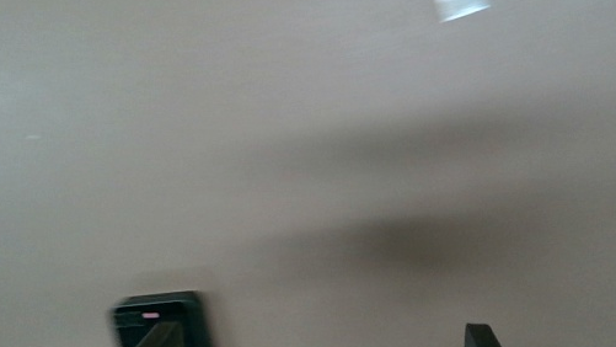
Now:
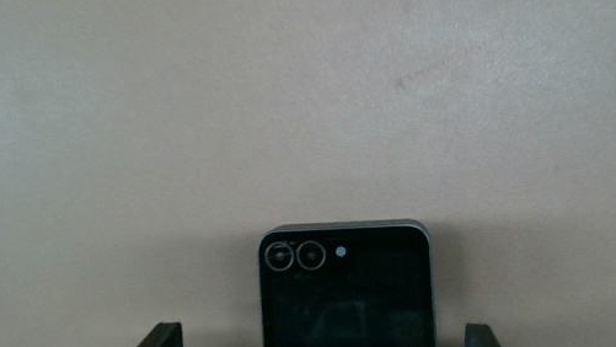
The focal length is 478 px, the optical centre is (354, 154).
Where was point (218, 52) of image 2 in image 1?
[71, 205]
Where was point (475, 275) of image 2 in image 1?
[227, 317]
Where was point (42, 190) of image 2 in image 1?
out of view
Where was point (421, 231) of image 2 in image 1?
[184, 303]
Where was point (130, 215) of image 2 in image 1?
[47, 296]
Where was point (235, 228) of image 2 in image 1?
[102, 299]
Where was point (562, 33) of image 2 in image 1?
[249, 185]
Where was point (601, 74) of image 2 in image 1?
[274, 207]
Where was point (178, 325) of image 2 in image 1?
on the gripper
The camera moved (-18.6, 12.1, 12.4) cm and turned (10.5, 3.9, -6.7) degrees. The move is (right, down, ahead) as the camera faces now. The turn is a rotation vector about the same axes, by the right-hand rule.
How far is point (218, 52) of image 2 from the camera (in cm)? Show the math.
Match in image 1: (71, 205)
Lens distortion: small
With the camera's turn undone = (71, 205) rotated by (-10.5, -3.9, 6.7) degrees = (5, 262)
Parallax in x = 5 - 218 = -213 px
Pixels from centre = 5 - 354 = -349 px
Depth = (focal length * move right - pixels from centre * move ahead) / parallax = (478 * (-18.6) - (-349) * 12.4) / (-213) = (-8890.8 - (-4327.6)) / (-213) = -4563.2 / (-213) = 21.4 cm
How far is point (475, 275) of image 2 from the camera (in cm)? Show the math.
Match in image 1: (227, 317)
Lens distortion: small
With the camera's turn undone = (227, 317) rotated by (-10.5, -3.9, 6.7) degrees = (153, 407)
Parallax in x = 153 - 475 = -322 px
Pixels from centre = 153 - 354 = -201 px
Depth = (focal length * move right - pixels from centre * move ahead) / parallax = (478 * (-18.6) - (-201) * 12.4) / (-322) = (-8890.8 - (-2492.4)) / (-322) = -6398.4 / (-322) = 19.9 cm
